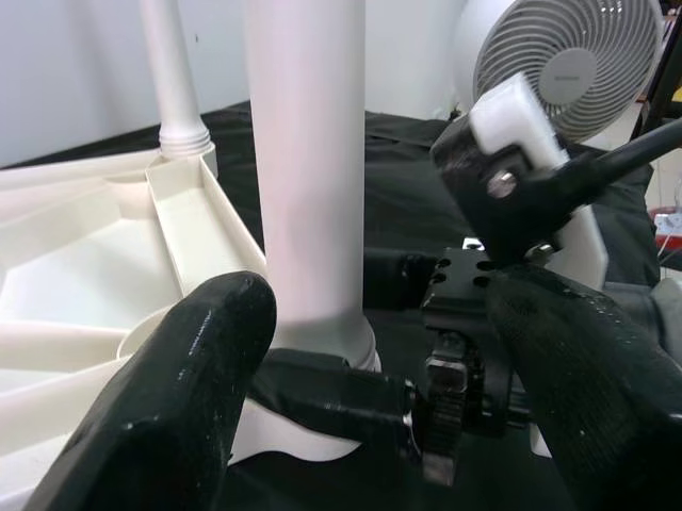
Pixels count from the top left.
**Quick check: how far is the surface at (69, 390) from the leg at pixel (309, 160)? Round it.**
0.12 m.

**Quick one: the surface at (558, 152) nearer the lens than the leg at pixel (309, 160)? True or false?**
True.

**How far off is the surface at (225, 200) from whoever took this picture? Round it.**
0.27 m.

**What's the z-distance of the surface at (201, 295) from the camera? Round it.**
0.08 m.

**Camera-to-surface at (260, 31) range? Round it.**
0.12 m.

